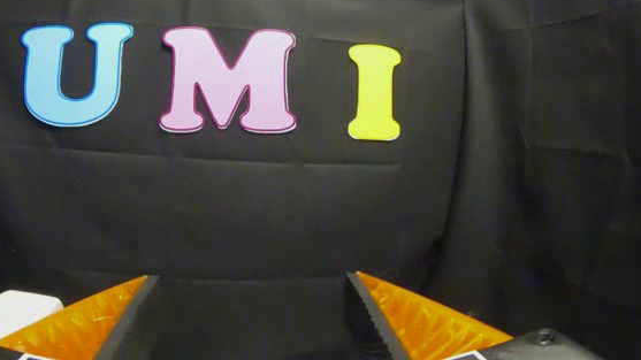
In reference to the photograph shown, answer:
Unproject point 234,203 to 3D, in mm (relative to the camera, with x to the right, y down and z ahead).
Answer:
(-232, 75, 1008)

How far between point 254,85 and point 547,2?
931 mm

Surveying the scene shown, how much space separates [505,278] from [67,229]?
1284 mm

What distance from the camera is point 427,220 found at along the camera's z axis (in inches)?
48.58

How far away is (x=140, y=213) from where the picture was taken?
93.1cm

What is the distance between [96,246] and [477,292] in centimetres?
117.3

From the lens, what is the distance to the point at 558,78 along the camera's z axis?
2.811 ft

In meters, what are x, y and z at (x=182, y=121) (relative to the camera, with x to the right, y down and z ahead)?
(-0.366, -0.175, 0.943)

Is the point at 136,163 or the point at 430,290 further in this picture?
the point at 430,290

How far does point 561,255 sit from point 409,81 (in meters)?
0.770

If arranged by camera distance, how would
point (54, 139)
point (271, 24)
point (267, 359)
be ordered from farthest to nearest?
point (267, 359), point (271, 24), point (54, 139)

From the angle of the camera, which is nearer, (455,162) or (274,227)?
(274,227)

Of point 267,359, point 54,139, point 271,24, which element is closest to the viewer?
point 54,139

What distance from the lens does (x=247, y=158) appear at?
1008 millimetres

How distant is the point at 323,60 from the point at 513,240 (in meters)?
0.847

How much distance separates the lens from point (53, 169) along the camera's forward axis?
0.841 m

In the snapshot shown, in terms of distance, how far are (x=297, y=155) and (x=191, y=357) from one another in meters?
0.837

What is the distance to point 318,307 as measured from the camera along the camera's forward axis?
1.157 meters

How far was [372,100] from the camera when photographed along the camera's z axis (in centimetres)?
111.4

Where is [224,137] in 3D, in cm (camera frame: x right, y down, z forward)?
(-25.6, -12.9, 98.5)

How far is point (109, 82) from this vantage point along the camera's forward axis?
0.874m

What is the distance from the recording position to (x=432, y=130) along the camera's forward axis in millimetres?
1196

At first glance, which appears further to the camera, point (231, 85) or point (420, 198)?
point (420, 198)
